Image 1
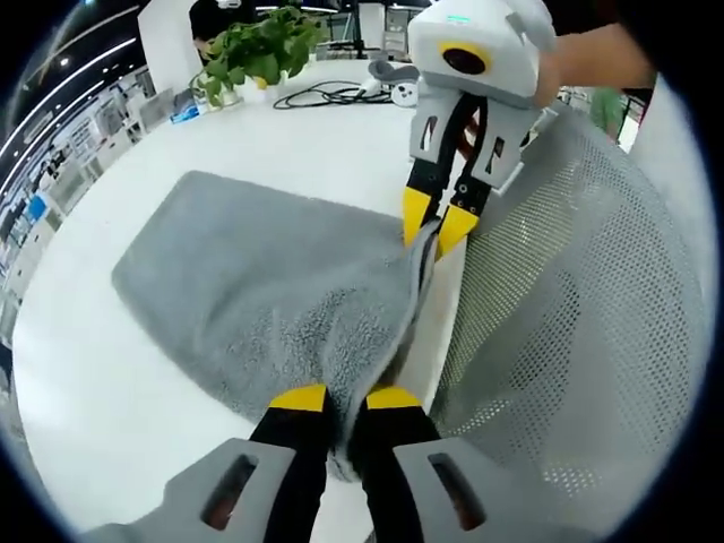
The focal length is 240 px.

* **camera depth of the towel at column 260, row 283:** 18.3 cm
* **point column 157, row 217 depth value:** 23.9 cm
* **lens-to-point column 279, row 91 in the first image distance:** 55.4 cm
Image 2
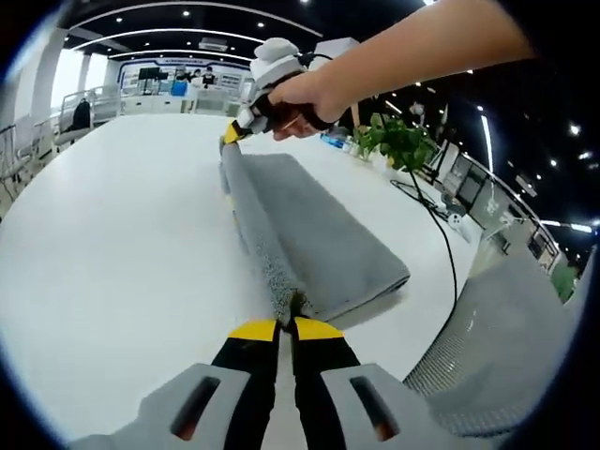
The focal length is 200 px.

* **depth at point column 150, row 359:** 8.1 cm
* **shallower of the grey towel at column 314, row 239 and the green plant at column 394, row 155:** The grey towel
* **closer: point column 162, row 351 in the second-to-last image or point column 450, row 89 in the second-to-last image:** Point column 450, row 89 in the second-to-last image
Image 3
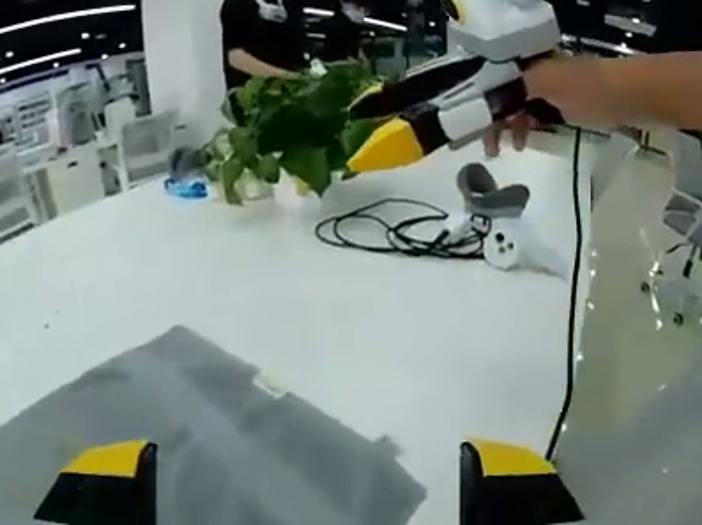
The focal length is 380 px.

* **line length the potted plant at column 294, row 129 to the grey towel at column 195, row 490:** 57.9 cm
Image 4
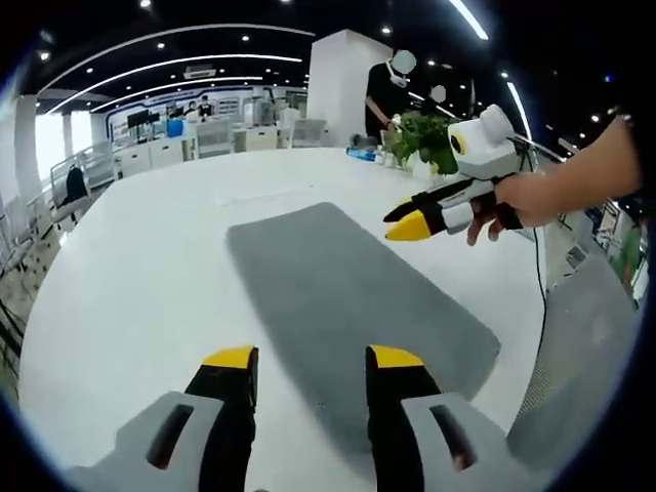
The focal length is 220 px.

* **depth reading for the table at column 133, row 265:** 23.6 cm
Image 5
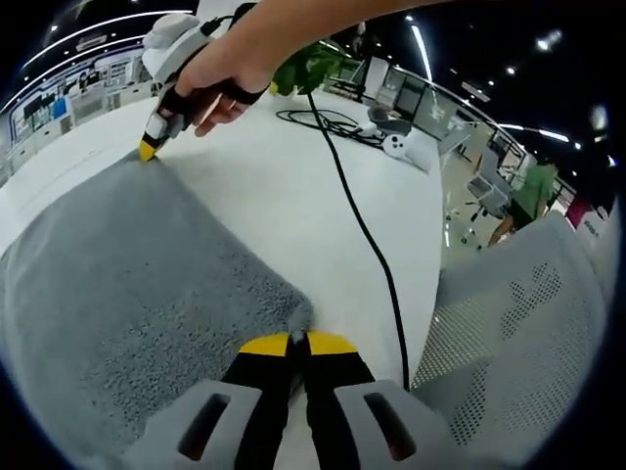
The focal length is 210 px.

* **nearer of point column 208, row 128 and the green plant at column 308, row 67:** Point column 208, row 128
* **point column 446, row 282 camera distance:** 19.2 cm
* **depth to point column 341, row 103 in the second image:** 19.3 cm
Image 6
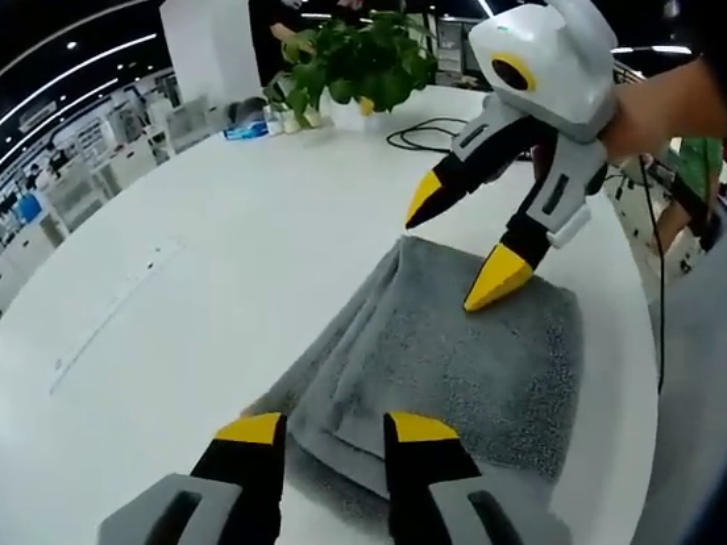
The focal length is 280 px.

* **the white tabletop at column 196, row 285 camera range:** 26.4 cm
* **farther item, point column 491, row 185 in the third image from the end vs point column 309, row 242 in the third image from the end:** Point column 309, row 242 in the third image from the end
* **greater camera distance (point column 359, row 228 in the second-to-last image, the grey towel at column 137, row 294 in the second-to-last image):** Point column 359, row 228 in the second-to-last image
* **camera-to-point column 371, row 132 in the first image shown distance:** 35.2 cm
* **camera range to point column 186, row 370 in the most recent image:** 18.9 cm
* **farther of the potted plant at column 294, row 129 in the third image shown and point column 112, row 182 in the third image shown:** Point column 112, row 182 in the third image shown
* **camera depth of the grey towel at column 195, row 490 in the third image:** 23.8 cm
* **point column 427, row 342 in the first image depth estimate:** 16.7 cm
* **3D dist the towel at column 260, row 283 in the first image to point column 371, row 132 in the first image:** 31.6 cm
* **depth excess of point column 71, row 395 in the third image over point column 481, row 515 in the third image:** 23.7 cm
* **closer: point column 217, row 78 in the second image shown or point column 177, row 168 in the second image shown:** Point column 177, row 168 in the second image shown
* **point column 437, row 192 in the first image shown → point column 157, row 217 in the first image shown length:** 33.7 cm
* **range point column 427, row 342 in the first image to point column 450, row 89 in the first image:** 18.4 cm
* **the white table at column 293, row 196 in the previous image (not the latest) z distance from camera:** 23.3 cm
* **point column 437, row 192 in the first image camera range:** 15.5 cm
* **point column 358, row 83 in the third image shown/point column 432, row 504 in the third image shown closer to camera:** Point column 432, row 504 in the third image shown
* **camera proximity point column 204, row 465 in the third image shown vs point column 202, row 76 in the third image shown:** Point column 204, row 465 in the third image shown
